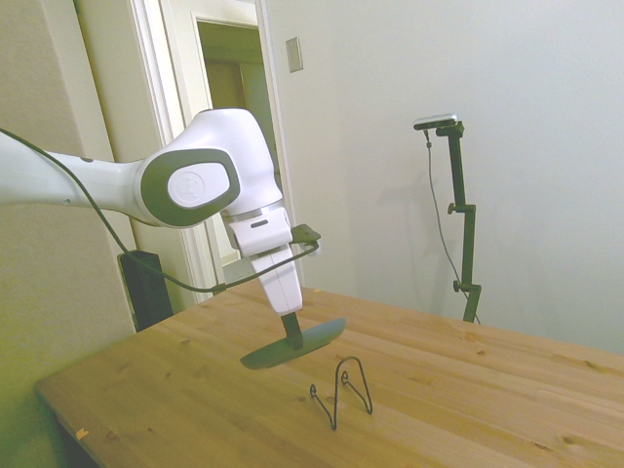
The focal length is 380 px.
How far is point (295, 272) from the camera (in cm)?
43.6
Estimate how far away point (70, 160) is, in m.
0.453
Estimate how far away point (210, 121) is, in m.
0.442
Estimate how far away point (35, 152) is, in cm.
42.5
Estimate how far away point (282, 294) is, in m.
0.434
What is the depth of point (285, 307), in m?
0.436
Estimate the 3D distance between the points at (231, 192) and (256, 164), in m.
0.052
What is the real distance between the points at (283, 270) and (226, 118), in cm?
18.9
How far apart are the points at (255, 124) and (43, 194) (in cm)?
25.6
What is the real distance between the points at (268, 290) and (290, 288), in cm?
2.4
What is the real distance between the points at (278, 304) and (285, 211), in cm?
12.0
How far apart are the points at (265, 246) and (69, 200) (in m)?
0.243
